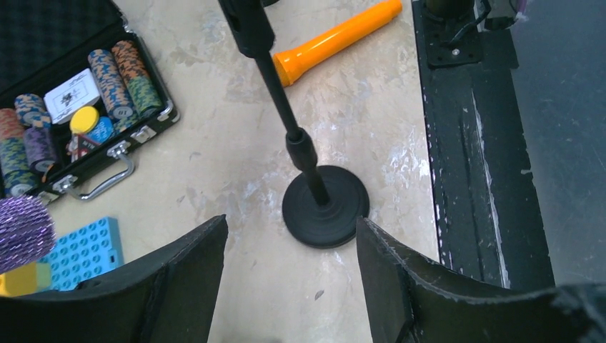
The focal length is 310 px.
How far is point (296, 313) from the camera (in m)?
0.366
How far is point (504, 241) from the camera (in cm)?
34.1
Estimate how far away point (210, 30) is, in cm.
54.5
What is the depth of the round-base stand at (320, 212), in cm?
39.0
